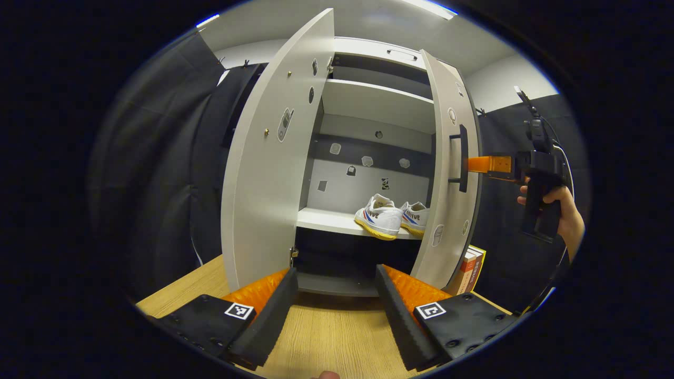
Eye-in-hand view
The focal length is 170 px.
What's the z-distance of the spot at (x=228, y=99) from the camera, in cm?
Depth: 77 centimeters.

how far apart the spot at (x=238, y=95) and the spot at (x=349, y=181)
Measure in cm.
Somewhere around 99 centimeters.

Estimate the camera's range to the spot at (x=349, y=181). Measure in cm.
69 centimeters from the camera.

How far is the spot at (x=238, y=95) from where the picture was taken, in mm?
I'd say 799 millimeters.

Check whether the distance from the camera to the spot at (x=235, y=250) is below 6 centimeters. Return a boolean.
false

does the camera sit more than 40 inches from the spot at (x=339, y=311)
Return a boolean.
false

